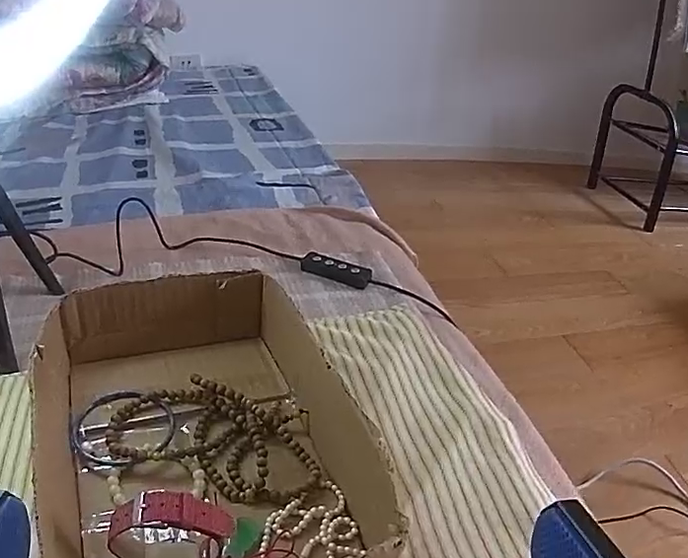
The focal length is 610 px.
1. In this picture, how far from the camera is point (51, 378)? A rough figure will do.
~36 cm.
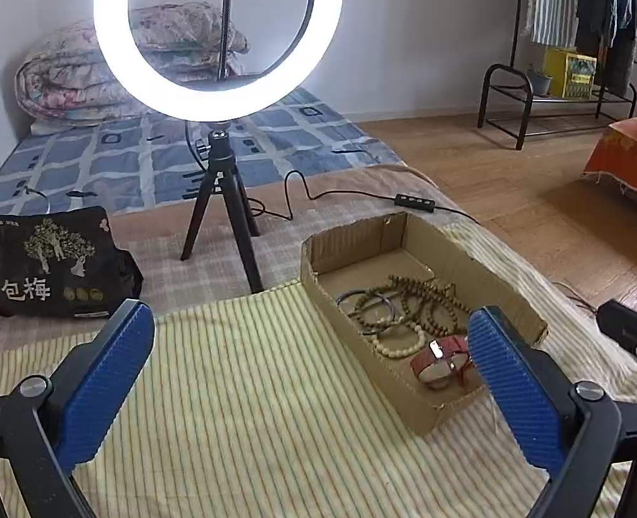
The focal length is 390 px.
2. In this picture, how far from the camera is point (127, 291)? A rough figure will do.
~43 cm.
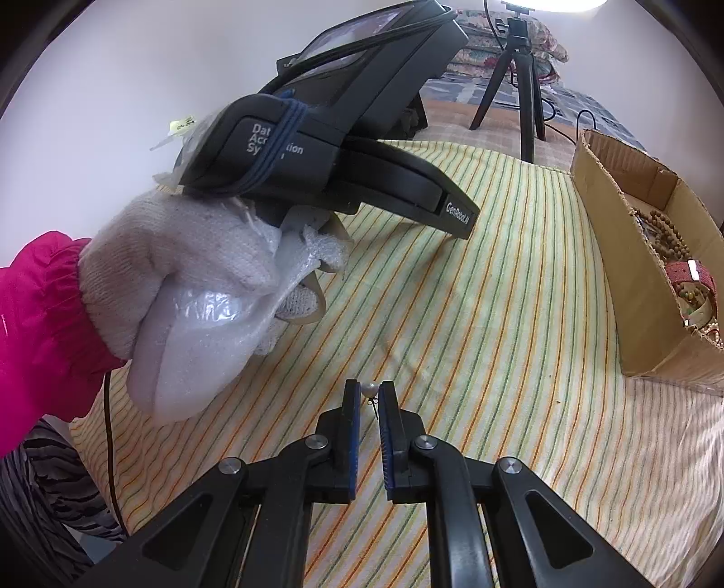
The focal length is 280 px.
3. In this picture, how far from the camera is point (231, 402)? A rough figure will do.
~15 cm.
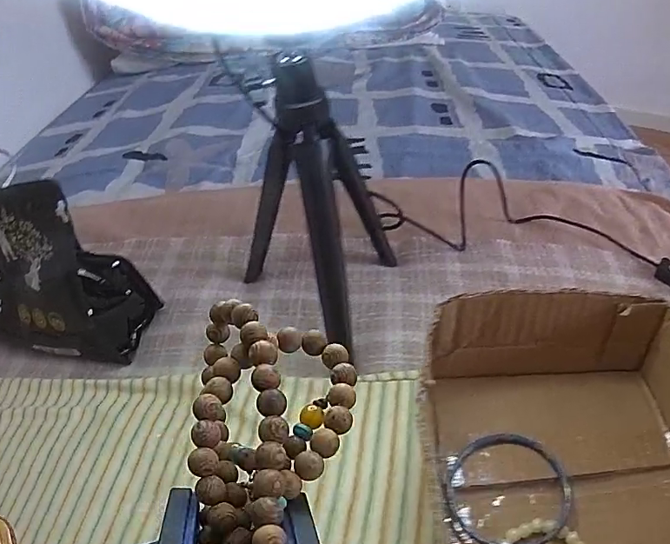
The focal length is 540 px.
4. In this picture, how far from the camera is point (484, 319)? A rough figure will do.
~31 cm.
